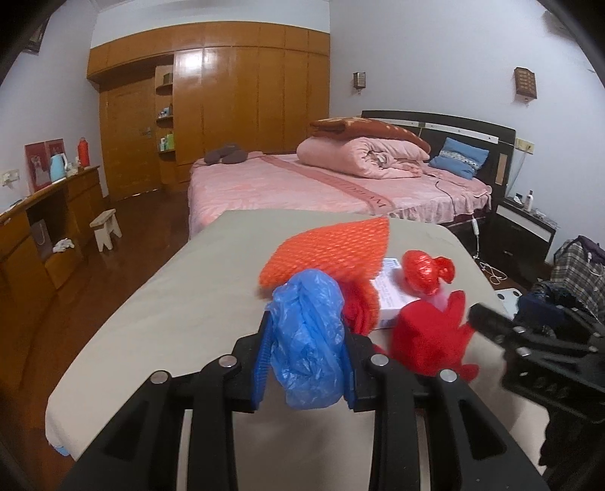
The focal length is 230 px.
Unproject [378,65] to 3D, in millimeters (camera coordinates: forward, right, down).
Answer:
(1963, 921, -2314)

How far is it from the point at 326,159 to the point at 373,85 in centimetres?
195.8

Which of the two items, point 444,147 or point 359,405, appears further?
point 444,147

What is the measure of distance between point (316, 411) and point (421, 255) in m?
0.194

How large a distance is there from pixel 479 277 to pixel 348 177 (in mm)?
943

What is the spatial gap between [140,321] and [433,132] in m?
2.400

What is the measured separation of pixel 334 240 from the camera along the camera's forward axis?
24.5cm

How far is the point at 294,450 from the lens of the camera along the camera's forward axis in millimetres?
129

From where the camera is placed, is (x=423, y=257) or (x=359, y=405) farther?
(x=423, y=257)

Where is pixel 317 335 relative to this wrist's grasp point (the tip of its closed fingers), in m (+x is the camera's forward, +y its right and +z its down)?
(-0.037, 0.007, -0.002)

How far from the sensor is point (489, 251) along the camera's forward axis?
1.241 meters

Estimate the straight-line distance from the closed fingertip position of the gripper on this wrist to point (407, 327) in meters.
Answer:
0.110

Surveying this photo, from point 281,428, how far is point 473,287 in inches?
13.52

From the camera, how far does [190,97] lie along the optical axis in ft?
7.215

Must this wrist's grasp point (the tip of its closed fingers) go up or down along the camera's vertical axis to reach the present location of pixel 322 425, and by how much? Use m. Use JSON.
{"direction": "down", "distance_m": 0.099}

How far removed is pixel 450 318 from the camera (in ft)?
0.621

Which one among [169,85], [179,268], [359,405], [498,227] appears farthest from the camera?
[169,85]

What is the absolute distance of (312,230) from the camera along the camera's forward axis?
28.1 cm

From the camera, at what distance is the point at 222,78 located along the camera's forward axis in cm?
223.5

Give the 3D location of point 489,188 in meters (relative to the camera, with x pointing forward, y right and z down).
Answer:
(1.297, 1.453, -0.533)

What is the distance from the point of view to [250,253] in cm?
37.5

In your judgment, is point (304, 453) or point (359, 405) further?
point (304, 453)

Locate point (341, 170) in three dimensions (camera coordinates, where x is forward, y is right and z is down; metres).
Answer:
(1.214, 0.216, -0.481)

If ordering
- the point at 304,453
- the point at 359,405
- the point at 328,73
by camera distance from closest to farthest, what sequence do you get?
the point at 359,405 → the point at 304,453 → the point at 328,73

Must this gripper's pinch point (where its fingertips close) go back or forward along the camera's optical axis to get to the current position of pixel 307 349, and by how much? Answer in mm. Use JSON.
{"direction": "back", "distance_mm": 41}

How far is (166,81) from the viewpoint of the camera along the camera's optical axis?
1.996m

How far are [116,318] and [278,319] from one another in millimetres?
274
